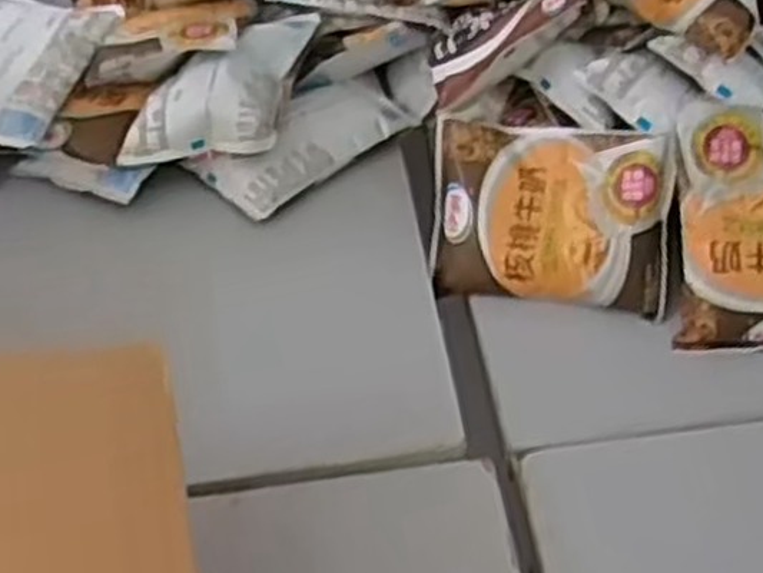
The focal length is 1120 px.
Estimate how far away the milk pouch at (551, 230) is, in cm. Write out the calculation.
Opposite edges: (435, 207), (668, 228)
Real size: about 12.4 cm
Size in the image = sqrt((668 - 435)^2 + (228 - 207)^2) = 234 px
Distance from the camera = focal length * real size / size in the image = 1120 * 12.4 / 234 = 59.4 cm
